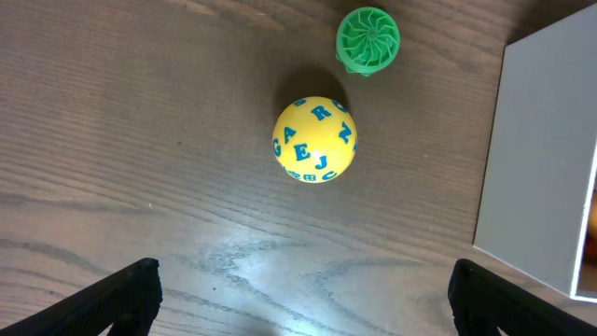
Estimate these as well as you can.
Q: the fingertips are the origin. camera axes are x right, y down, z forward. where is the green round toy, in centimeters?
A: (5.5, -13.8, 14.7)
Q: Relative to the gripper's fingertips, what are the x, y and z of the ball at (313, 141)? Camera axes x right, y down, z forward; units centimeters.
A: (1.0, -5.2, 11.3)
